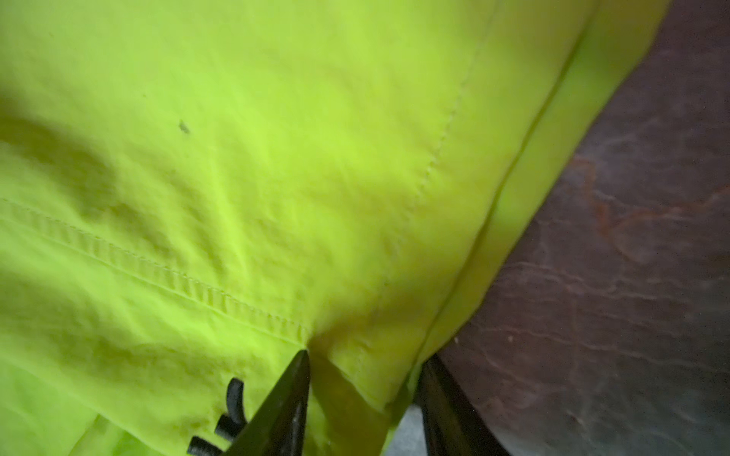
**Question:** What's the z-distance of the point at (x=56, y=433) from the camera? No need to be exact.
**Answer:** around 12 centimetres

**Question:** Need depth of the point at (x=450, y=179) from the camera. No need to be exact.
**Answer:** around 8 centimetres

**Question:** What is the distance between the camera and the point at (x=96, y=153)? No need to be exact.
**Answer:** around 10 centimetres

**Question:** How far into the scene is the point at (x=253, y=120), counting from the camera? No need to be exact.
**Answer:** around 9 centimetres

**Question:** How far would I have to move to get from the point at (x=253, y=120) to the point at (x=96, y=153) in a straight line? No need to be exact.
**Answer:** around 7 centimetres

